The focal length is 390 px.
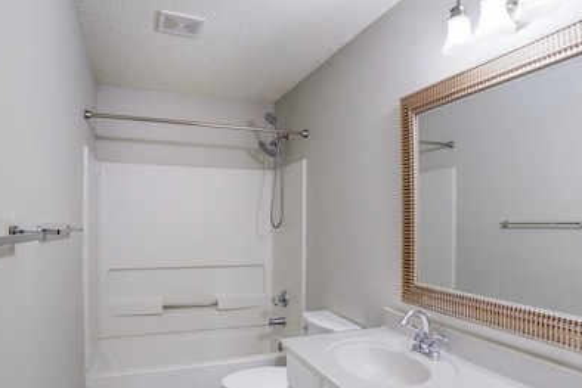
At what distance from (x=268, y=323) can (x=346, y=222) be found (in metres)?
1.50

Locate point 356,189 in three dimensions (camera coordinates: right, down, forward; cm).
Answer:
(38, -2, 223)

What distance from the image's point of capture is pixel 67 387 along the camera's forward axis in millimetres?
1794

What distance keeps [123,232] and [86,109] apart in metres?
1.02

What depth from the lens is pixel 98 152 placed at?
3.11 m

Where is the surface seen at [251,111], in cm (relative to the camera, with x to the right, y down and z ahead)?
(-34, -71, 355)

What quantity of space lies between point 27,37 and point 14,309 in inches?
30.5

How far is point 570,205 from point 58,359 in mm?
1975

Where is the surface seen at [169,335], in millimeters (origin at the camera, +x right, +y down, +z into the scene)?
(-992, 1173, 3144)

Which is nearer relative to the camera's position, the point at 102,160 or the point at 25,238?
the point at 25,238

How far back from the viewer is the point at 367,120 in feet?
7.05

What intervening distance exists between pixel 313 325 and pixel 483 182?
1.29 metres

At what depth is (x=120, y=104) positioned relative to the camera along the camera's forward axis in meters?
3.19

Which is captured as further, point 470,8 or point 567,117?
point 470,8

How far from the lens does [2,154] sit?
99cm

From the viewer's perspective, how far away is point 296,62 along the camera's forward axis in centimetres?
271

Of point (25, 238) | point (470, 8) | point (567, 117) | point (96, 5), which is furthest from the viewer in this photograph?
point (96, 5)

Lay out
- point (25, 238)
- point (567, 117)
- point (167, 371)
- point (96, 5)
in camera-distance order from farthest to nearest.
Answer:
1. point (167, 371)
2. point (96, 5)
3. point (567, 117)
4. point (25, 238)

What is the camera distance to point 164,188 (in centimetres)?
327

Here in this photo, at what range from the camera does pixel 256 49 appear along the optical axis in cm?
252

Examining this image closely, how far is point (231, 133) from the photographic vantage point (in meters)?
3.47

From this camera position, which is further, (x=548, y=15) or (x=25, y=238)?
(x=548, y=15)

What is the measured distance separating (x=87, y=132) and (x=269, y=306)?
77.7 inches
